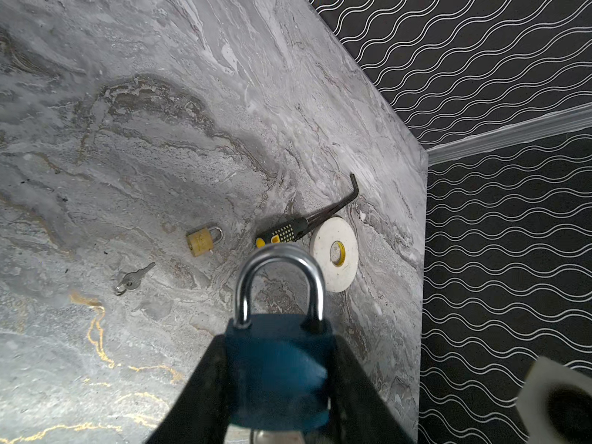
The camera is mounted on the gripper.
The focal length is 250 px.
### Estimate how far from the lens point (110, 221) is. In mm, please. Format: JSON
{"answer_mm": 227}

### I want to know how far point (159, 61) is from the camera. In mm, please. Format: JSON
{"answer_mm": 265}

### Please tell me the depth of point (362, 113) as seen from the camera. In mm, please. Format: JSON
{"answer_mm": 552}

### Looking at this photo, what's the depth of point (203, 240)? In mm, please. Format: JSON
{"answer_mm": 277}

